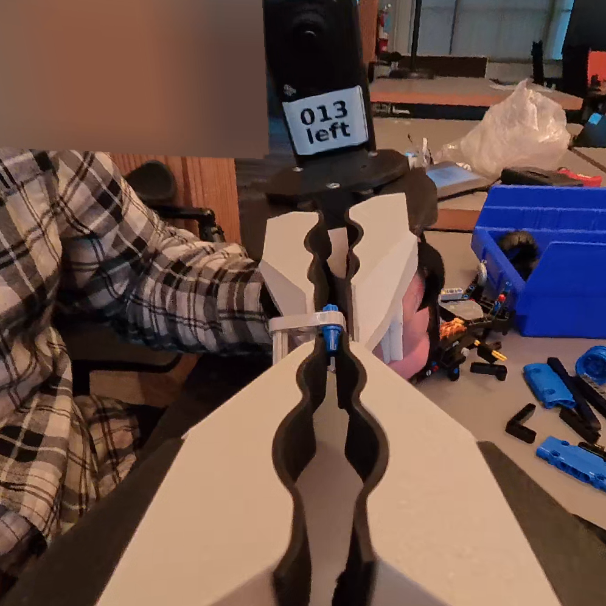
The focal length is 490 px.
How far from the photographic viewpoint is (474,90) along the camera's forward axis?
6.396 ft

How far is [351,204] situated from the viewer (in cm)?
24.3

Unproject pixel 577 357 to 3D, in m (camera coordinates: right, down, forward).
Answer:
(0.266, 0.055, 0.457)

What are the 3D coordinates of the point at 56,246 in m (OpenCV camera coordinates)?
(-0.158, -0.032, 0.340)

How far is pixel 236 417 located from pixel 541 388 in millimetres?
370

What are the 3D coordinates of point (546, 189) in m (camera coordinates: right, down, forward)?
(0.301, -0.132, 0.619)

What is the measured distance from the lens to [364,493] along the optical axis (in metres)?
0.08

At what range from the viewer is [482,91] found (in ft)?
6.43

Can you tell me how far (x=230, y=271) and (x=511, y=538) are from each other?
352mm

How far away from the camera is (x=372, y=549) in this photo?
0.07 m

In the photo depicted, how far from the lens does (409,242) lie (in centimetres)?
19.1

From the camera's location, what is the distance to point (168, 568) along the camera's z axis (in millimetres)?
65

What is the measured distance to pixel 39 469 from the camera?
279 mm

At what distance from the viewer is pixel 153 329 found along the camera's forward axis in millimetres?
437
